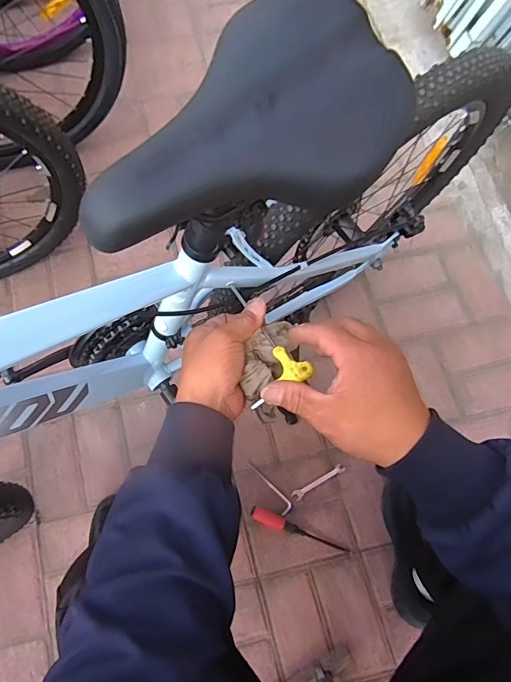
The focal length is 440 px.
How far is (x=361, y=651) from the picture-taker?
0.745 m

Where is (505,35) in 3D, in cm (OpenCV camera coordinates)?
(55.7, -68.0, 112.5)

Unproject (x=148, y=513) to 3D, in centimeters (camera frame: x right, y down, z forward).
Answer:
(-8.3, 13.5, 32.3)

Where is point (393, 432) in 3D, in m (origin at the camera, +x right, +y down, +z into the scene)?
(0.103, 0.071, 0.335)

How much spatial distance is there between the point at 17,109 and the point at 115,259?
1.313ft

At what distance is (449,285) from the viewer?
3.443ft

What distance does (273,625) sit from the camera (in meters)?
0.762

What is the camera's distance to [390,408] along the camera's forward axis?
0.337 metres

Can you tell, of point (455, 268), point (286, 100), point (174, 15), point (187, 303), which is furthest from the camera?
point (174, 15)

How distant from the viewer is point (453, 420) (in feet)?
3.041

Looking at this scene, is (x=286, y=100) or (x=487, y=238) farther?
(x=487, y=238)

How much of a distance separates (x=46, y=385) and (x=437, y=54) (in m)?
1.248

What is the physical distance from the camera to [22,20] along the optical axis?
107.5 centimetres

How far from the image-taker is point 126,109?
1125mm

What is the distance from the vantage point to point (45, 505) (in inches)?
32.35

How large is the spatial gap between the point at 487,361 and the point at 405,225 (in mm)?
467

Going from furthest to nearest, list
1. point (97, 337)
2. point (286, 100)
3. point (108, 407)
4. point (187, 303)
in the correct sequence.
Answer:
point (108, 407) → point (97, 337) → point (187, 303) → point (286, 100)

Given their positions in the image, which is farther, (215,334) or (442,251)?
(442,251)

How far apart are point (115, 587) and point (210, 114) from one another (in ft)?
1.044

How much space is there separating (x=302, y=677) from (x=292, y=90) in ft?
2.824

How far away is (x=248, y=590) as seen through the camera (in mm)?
785

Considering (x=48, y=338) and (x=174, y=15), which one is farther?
(x=174, y=15)

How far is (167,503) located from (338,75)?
1.047ft
